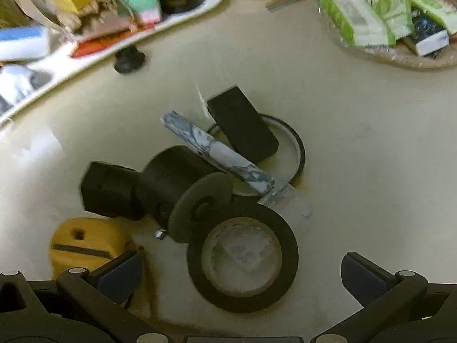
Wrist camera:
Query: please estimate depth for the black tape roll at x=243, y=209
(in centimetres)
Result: About 19.8 cm
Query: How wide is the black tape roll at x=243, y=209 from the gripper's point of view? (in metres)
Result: About 0.072 m
